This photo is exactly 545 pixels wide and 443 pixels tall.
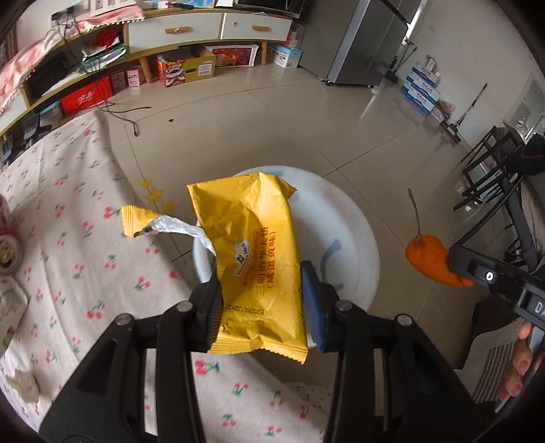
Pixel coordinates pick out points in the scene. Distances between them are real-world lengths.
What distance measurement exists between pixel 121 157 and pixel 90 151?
46.5 cm

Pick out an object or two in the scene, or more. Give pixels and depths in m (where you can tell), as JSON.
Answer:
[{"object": "torn yellow snack wrapper", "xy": [252, 252], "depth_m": 0.117}, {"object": "white trash bin", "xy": [360, 239], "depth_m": 0.219}, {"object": "cherry-print cloth", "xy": [68, 211]}, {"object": "crumpled tissue", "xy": [26, 385]}]

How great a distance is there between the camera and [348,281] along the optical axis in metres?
0.221

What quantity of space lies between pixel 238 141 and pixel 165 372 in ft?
2.309

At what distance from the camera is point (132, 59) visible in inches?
23.83

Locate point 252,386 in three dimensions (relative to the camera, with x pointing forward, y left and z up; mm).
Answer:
(110, 8, -121)

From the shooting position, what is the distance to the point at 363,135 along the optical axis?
91.8 cm

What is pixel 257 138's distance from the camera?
0.710 meters

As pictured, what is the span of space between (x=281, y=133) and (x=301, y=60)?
0.932 meters

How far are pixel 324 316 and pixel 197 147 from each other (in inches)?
26.05

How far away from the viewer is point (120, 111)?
662 millimetres

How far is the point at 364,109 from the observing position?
1.124 metres

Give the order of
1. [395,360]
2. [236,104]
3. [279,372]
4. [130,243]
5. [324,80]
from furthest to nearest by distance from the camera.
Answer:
[324,80], [236,104], [279,372], [130,243], [395,360]

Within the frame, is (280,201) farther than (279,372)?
No

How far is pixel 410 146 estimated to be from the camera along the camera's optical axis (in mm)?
1049

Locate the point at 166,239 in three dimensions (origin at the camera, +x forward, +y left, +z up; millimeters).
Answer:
(463, 234, -61)

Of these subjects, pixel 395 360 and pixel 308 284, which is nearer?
pixel 395 360

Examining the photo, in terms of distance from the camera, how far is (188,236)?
48.1cm
